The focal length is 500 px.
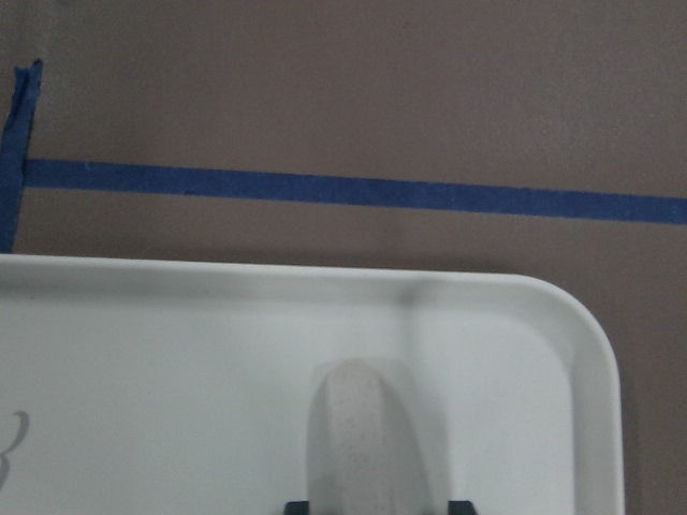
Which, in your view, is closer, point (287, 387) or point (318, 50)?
point (287, 387)

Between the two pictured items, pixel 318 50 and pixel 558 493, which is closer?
pixel 558 493

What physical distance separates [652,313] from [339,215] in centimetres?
11.3

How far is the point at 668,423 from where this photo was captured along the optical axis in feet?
0.543

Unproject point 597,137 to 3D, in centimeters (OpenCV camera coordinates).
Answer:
(9.2, -4.5, 18.1)

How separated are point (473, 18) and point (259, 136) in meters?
0.092

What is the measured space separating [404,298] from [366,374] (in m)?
0.028

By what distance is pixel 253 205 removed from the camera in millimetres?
173

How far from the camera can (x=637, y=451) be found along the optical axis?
6.45 inches

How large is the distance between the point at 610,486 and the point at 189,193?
0.544 feet

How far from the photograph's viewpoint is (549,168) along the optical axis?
0.179m

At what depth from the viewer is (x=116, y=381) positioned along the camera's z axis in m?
0.160

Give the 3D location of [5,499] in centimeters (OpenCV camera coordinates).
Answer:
(-10.4, 7.4, 15.3)

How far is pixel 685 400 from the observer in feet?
0.548

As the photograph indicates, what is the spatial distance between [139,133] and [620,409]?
19.0 centimetres

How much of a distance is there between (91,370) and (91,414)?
14 millimetres

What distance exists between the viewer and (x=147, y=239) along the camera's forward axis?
0.170 meters

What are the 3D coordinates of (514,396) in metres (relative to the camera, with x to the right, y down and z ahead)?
(0.056, 0.045, 0.164)

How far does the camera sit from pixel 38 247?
0.168 metres

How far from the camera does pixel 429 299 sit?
0.166 metres
